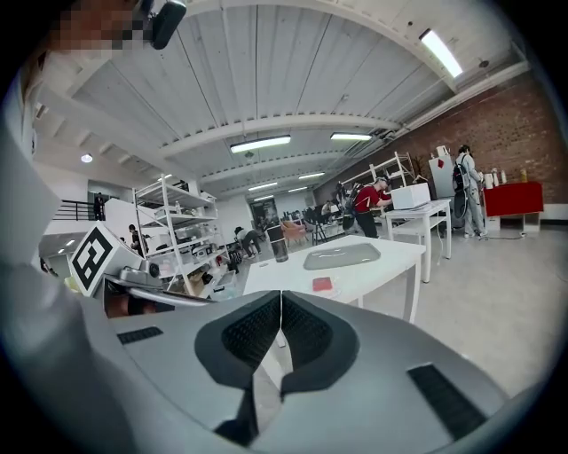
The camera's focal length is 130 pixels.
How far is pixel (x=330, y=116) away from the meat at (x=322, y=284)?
3.15 meters
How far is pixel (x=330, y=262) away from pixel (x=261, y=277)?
0.34 meters
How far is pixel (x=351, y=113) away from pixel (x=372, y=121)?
0.68 meters
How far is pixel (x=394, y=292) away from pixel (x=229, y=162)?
4.36 meters
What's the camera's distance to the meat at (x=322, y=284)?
0.41 meters
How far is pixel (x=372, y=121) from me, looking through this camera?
2.36 meters
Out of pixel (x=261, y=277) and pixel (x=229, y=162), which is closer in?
pixel (x=261, y=277)
